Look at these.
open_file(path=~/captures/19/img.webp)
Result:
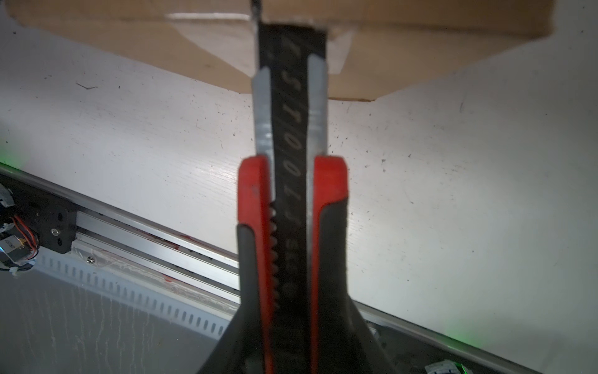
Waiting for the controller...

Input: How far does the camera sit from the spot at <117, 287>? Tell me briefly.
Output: 0.292 m or so.
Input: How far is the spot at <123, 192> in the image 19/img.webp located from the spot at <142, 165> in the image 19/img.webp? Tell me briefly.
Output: Roughly 0.045 m in a straight line.
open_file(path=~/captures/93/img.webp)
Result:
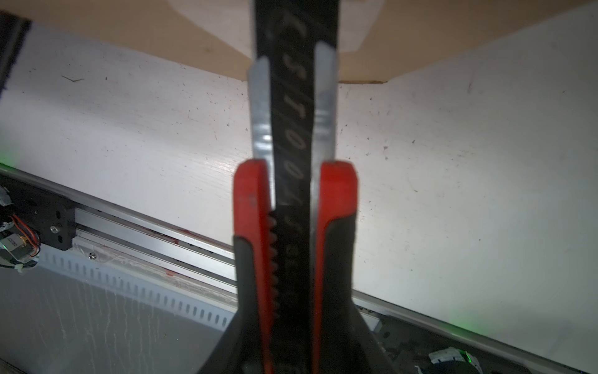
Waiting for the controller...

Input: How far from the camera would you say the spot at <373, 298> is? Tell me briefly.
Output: Approximately 0.262 m.
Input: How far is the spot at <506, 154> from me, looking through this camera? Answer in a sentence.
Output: That's 0.192 m.
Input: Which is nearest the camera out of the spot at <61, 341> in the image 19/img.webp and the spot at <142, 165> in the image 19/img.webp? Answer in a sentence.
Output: That would be the spot at <142, 165> in the image 19/img.webp.
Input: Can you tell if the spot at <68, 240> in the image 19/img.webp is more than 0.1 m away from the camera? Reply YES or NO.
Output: YES
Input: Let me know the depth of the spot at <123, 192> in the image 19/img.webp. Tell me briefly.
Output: 0.255 m or so.
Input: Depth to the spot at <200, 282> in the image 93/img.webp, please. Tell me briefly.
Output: Somewhere near 0.281 m.
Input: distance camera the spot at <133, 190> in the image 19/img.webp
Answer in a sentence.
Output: It's about 0.254 m away.
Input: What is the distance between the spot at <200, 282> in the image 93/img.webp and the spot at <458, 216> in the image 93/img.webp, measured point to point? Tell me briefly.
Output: Around 0.316 m, point to point.
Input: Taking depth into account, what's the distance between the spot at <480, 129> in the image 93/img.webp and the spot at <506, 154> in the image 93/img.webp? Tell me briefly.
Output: Somewhere around 0.035 m.
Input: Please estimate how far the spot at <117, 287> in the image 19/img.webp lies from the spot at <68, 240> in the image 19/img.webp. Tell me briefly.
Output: 0.084 m or so.
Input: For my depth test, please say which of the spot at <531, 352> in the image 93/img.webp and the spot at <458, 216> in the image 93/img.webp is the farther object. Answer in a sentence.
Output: The spot at <531, 352> in the image 93/img.webp is farther.
